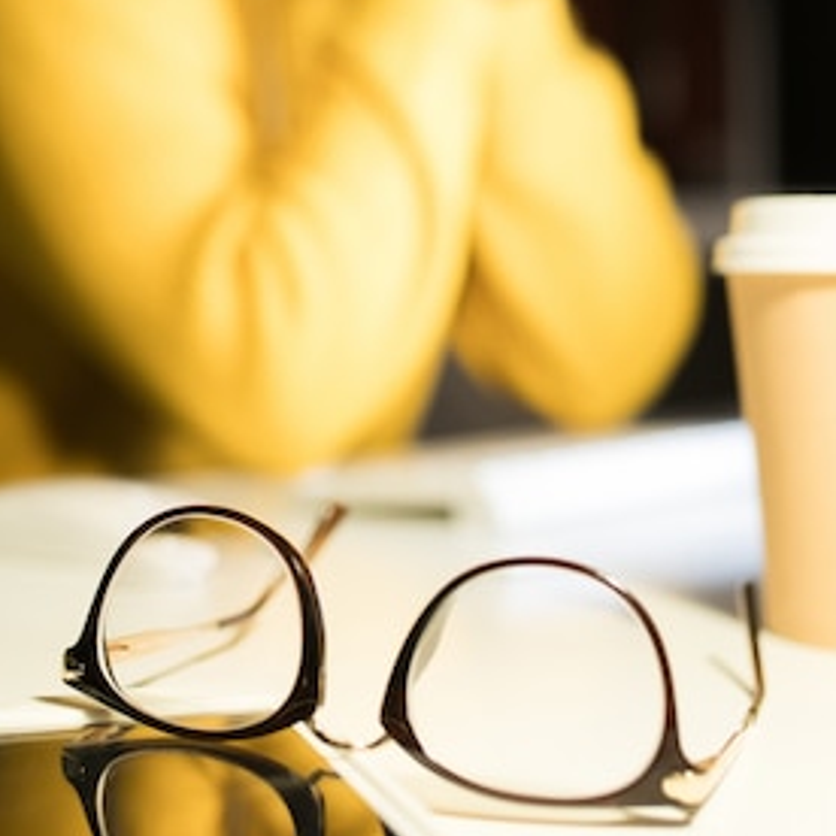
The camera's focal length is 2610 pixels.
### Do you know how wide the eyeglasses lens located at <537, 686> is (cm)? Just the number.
5.6

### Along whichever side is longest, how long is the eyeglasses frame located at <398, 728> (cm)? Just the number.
14.3

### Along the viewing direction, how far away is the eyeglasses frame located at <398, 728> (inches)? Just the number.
22.6

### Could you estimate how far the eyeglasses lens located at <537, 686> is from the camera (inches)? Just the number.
25.0

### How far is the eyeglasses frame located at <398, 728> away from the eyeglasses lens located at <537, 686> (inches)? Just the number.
2.7

